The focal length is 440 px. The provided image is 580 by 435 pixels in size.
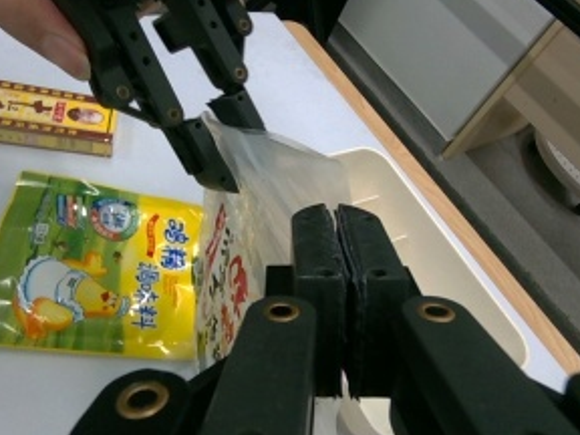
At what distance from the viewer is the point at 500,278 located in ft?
1.778

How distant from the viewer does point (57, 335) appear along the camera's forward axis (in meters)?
0.312

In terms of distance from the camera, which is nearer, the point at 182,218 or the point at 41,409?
the point at 41,409

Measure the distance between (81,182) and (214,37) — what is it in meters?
0.243

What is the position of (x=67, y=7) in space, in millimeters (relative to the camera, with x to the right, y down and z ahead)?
(-83, -78, 161)

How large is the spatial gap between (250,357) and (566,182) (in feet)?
6.536

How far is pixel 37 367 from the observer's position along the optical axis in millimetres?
309

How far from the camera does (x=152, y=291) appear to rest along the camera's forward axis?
35.5 centimetres

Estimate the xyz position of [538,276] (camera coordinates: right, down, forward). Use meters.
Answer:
(0.832, 0.199, 1.454)

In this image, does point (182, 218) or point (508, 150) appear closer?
point (182, 218)

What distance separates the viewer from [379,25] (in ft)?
5.451

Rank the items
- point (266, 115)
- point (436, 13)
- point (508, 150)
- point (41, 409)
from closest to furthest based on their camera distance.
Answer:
point (41, 409) → point (266, 115) → point (436, 13) → point (508, 150)

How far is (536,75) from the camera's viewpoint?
4.349 feet

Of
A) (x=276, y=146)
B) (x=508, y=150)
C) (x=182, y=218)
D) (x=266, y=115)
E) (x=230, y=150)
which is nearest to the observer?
(x=276, y=146)

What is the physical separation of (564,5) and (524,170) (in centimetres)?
95.2

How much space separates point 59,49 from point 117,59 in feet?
0.069

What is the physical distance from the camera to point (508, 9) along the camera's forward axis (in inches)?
51.23

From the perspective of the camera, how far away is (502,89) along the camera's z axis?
4.620 ft

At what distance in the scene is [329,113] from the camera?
58.3 centimetres

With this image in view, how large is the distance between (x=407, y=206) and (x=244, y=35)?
0.841 ft

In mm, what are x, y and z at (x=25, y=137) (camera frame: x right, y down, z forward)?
(-241, -73, 396)

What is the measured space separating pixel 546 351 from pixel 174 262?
0.406m

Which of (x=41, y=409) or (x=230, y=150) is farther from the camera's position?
(x=41, y=409)
